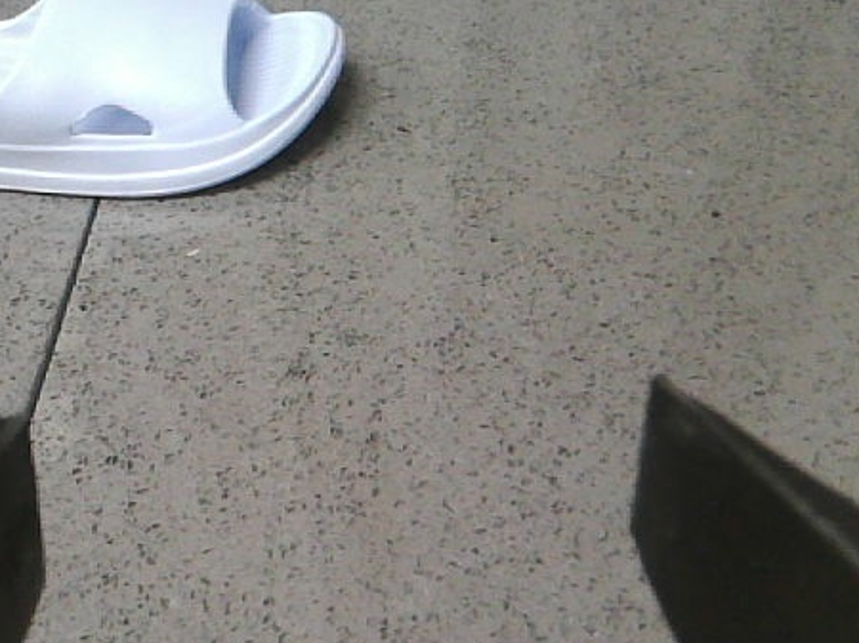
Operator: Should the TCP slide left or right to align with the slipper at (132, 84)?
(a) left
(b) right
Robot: a
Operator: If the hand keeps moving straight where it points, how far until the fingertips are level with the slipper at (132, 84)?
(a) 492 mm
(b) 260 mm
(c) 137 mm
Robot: b
